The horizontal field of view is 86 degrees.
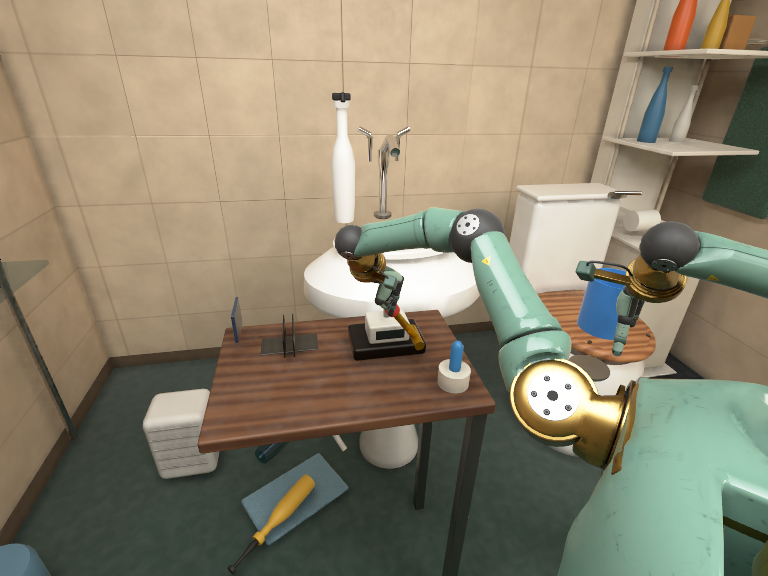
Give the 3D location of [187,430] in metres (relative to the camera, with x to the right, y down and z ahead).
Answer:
(-0.736, 0.534, 1.545)

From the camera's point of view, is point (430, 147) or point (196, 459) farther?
point (430, 147)

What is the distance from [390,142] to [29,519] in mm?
1859

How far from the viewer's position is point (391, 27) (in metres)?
1.775

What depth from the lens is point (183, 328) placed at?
223.4 cm

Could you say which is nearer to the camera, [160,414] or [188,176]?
[160,414]

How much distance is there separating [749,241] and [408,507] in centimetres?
203.8

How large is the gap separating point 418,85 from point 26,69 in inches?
62.08

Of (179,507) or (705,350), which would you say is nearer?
(179,507)

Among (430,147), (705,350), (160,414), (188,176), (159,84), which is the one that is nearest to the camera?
(160,414)

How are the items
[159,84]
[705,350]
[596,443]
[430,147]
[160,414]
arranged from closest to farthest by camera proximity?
[596,443], [160,414], [159,84], [430,147], [705,350]

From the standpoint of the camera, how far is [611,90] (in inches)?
82.45

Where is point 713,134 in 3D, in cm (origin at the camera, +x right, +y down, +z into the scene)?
(170.9, -79.6, 214.0)

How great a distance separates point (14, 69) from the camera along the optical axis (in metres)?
1.591

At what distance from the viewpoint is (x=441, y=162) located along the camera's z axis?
2092 mm

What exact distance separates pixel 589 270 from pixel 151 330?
227.0 centimetres

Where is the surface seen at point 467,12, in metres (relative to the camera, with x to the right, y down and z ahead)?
(0.366, -1.206, 1.806)

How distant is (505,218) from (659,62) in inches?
38.31

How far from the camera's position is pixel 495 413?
6.610 ft

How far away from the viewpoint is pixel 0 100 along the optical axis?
5.070ft

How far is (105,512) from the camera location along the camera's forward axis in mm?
1528

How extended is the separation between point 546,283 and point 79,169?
84.21 inches

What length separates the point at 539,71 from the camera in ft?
6.501
